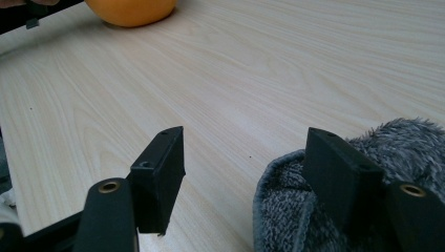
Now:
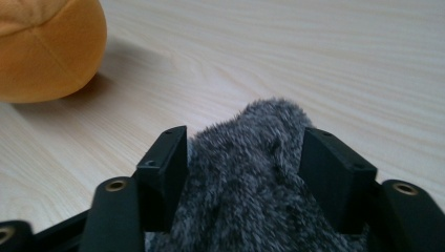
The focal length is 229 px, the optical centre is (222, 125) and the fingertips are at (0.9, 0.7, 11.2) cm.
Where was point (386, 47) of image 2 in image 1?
out of view
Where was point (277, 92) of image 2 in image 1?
[398, 111]
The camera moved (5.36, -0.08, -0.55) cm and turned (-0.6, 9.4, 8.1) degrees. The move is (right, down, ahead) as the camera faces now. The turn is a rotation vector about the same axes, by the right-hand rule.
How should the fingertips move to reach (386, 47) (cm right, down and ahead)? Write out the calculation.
In image 1: out of view, so can't triangulate
Depth by eye ≈ 21.4 cm
Right of the camera ≈ 15.6 cm
Down from the camera ≈ -7.4 cm
Offset = (right, down, depth) - fingertips = (15.6, -7.4, 21.4) - (0.9, 0.7, 11.2) = (14.7, -8.1, 10.2) cm
If I closed now, would that point be between the fingertips? no
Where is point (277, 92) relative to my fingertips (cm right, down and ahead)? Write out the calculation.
In image 1: (398, 111)
Lens distortion: small
With the camera's turn undone = (398, 111) rotated by (0.6, -9.4, -8.1) degrees = (341, 90)
Disparity in x = 341 - 277 = 64 px
Pixels from centre = 341 - 222 = 119 px
Depth = (focal length × move right - pixels from centre × move ahead) / disparity = (229 × 5.36 - 119 × (-0.55)) / 64 = (1227.44 - (-65.45)) / 64 = 1292.89 / 64 = 20.2 cm
Right of the camera = (x - centre x) × depth / focal length = (277 - 222) × 20.2 / 229 = 4.9 cm
Down from the camera = (y - centre y) × depth / focal length = (92 - 125) × 20.2 / 229 = -2.9 cm
Offset = (right, down, depth) - fingertips = (4.9, -2.9, 20.2) - (0.9, 0.7, 11.2) = (4.0, -3.6, 9.0) cm
If I closed now, would that point be between the fingertips? no
